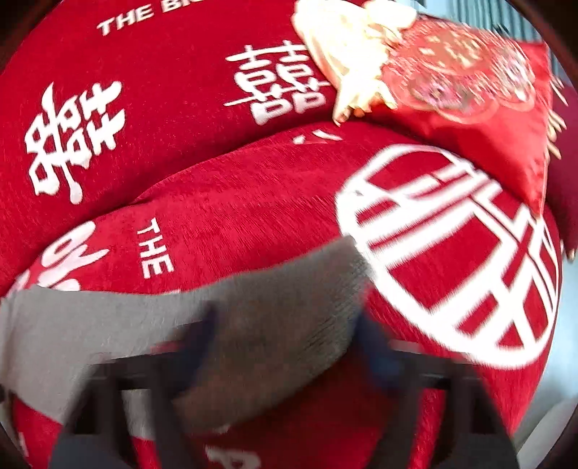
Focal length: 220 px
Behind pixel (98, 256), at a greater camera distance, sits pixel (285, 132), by thirteen centimetres.
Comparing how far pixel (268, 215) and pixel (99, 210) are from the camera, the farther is pixel (99, 210).
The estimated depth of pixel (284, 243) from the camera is seventeen centimetres.
